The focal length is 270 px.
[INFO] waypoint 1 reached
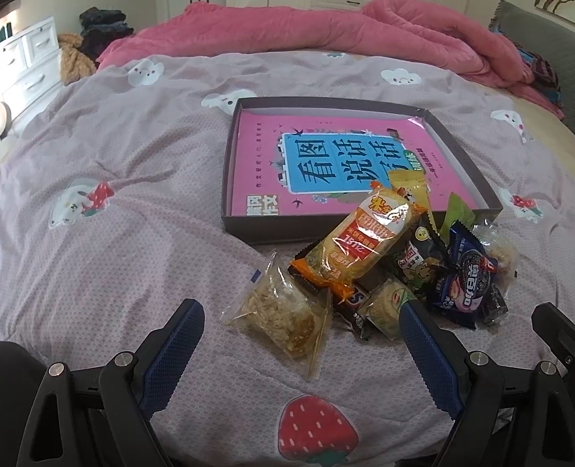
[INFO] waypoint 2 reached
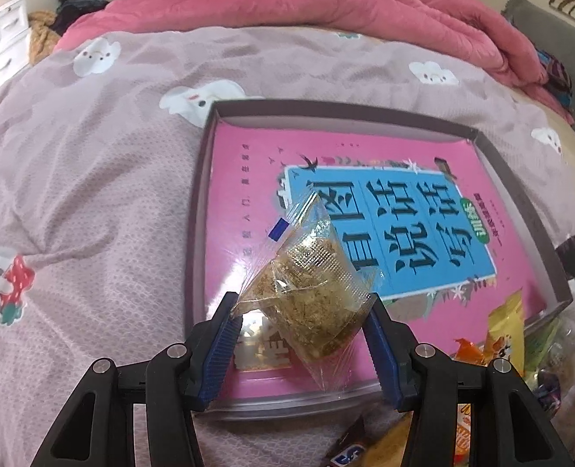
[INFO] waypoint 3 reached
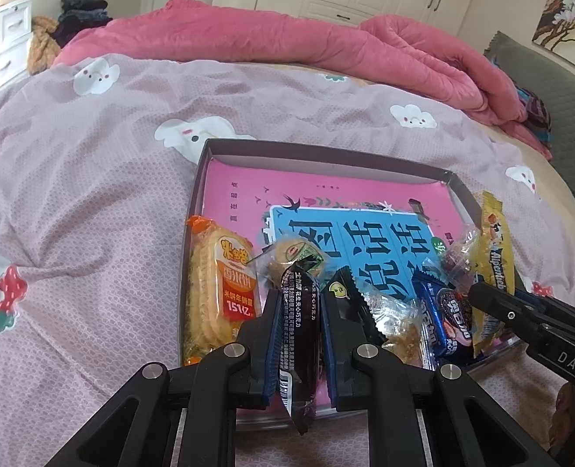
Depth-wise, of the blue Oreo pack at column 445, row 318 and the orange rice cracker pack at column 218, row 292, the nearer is the orange rice cracker pack.
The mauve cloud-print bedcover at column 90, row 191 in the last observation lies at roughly 0.181 m from the camera.
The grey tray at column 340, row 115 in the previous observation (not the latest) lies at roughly 0.233 m from the camera.
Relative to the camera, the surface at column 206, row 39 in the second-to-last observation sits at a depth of 0.309 m.
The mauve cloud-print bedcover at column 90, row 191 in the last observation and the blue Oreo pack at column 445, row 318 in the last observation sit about 0.294 m from each other.
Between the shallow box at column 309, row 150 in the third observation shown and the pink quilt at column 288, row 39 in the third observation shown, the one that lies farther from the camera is the pink quilt.
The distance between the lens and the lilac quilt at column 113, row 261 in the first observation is 0.208 m.
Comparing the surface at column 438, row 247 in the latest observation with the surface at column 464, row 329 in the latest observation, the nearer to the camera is the surface at column 464, row 329 in the latest observation.
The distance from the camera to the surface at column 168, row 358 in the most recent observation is 0.137 m.
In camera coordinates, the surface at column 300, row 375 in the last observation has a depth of 0.106 m.
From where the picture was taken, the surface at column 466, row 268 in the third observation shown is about 0.197 m away.
